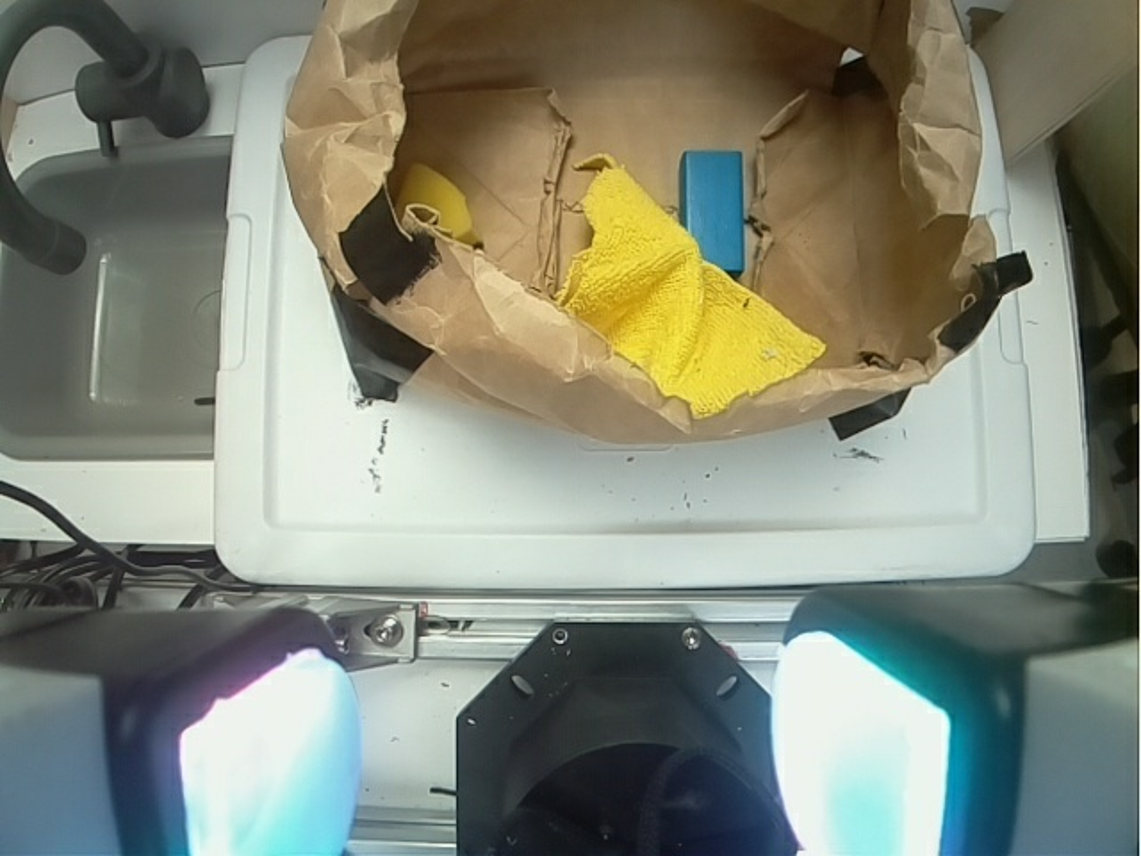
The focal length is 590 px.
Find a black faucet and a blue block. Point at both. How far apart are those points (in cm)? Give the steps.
Black faucet: at (107, 82), depth ~ 28.3 cm
Blue block: at (714, 207), depth ~ 28.4 cm
Offset across the image ~ 32.2 cm
Depth offset = 28.4 - 28.3 = 0.1 cm
Total distance = sqrt(offset across the image**2 + depth offset**2) = sqrt(32.2**2 + 0.1**2) = 32.2 cm
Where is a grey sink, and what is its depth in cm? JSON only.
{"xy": [107, 302], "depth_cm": 34.8}
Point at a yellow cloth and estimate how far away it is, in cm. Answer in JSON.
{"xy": [676, 302], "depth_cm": 25.8}
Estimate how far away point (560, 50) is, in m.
0.293
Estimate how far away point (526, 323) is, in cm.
17.1
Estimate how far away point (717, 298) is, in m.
0.267
